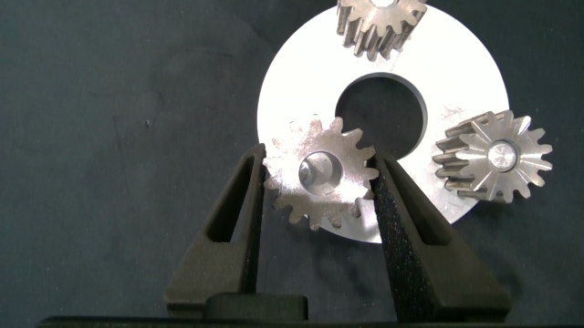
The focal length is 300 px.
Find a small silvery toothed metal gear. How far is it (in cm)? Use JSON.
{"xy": [378, 22], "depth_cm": 13.7}
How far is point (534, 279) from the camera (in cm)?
16.4
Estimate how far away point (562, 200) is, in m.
0.17
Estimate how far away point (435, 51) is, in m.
0.16
